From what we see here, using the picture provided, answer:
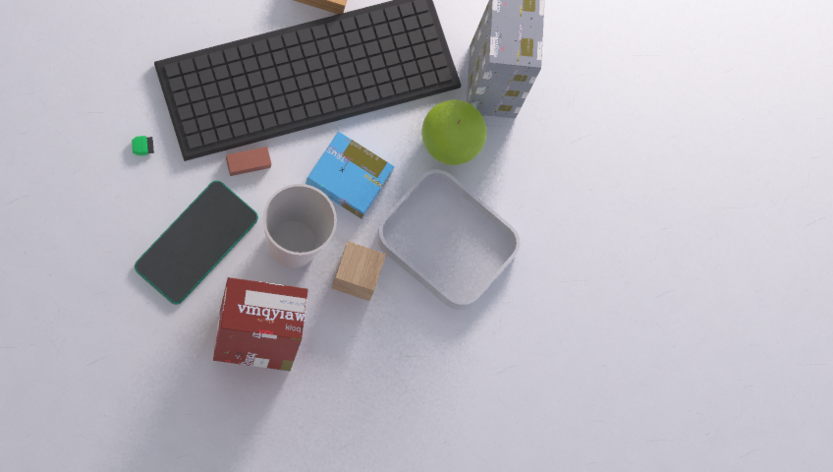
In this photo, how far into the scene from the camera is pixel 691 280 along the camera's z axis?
339.4cm

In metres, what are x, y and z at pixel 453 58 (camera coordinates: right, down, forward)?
(0.046, -0.222, 3.434)

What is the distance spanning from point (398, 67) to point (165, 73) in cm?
28.8

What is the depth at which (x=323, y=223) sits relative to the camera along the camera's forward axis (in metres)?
3.295

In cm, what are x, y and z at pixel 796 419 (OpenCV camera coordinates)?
(46.5, 22.4, 336.2)

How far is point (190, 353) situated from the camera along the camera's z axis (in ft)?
10.789

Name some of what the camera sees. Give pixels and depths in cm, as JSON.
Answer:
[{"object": "tray", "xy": [448, 239], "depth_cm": 336.5}]

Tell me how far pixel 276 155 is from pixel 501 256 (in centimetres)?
30.2

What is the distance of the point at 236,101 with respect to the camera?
3.365 metres

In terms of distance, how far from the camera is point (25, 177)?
3.322 metres

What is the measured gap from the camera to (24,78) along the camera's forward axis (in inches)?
132.14

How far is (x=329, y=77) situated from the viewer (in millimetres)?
3389

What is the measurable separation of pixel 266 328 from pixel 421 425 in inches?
10.51

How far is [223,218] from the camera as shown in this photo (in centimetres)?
333.1

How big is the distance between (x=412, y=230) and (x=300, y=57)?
25.6cm
